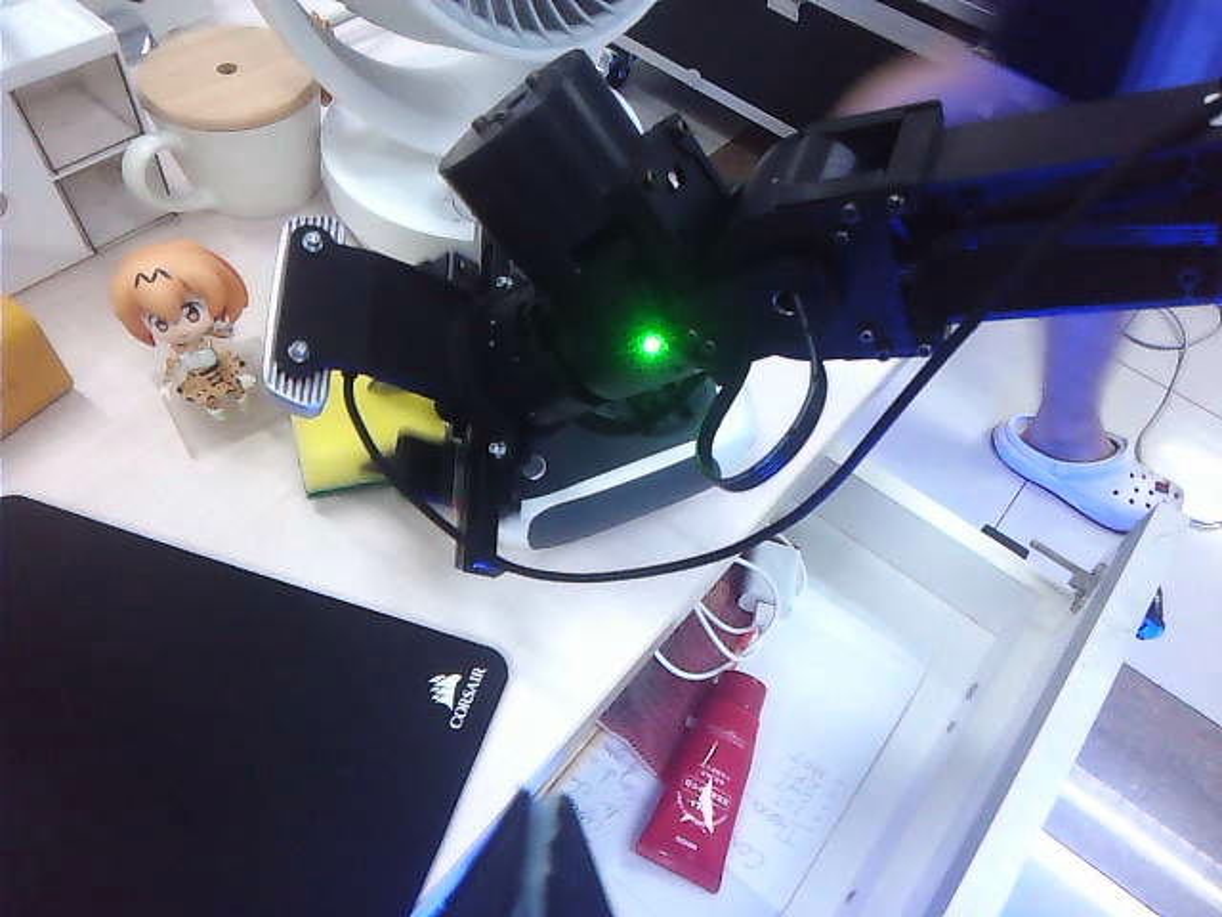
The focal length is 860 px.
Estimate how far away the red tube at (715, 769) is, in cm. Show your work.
Real size ≈ 12.1 cm
Edge pixels: (675, 872), (752, 679)
Size in the image = sqrt((752 - 675)^2 + (872 - 679)^2) = 208 px
Distance from the camera = focal length * real size / size in the image = 860 * 12.1 / 208 = 50.0 cm
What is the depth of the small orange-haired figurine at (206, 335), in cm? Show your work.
Real size ≈ 8.2 cm
Edge pixels: (143, 246), (246, 392)
Size in the image = sqrt((246 - 143)^2 + (392 - 246)^2) = 179 px
Distance from the camera = focal length * real size / size in the image = 860 * 8.2 / 179 = 39.4 cm
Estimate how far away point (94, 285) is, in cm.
51.9
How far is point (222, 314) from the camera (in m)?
0.430
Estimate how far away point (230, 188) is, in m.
0.539
